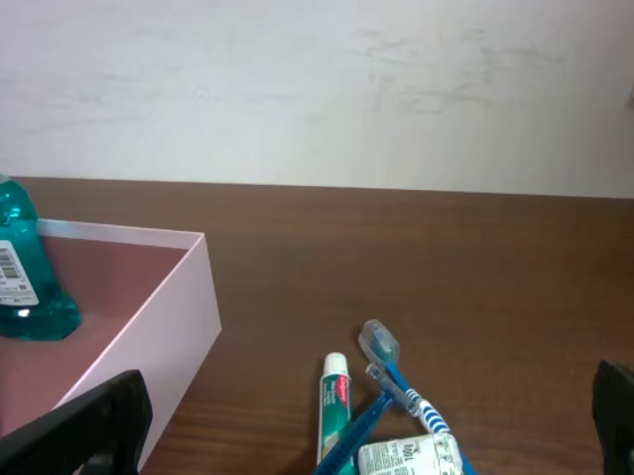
### Answer this for the image: the surface at <613, 442> closer to the camera than the surface at <378, 194>? True or false?
True.

